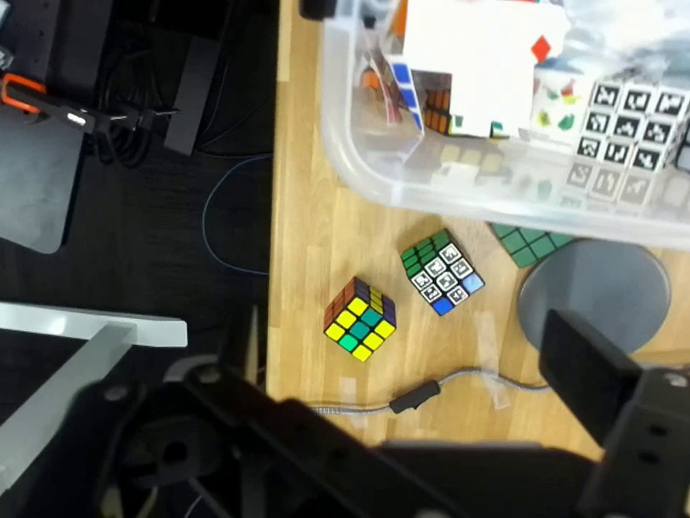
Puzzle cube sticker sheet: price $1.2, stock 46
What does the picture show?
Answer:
It shows puzzle cubes on a wooden tabletop beside a clear plastic bin, seen past dark gripper parts.
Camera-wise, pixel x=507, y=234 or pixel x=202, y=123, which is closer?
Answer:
pixel x=507, y=234
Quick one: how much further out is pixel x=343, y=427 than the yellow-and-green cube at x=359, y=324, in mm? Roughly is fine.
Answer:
109
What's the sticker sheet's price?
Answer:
$1.2
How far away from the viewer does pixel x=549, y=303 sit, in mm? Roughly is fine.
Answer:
580
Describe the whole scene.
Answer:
A wooden table seen from above holds several puzzle cubes, a round grey disc and a cable with a black inline piece. A clear plastic bin at the top holds more cubes and other items, including a cube with black-and-white markers. Dark gripper parts fill the bottom of the view, and a dark floor area with cables is on the left.
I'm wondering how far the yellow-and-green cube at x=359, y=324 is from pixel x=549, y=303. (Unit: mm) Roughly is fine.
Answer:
210
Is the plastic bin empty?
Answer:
No, it has cubes and other items in it.
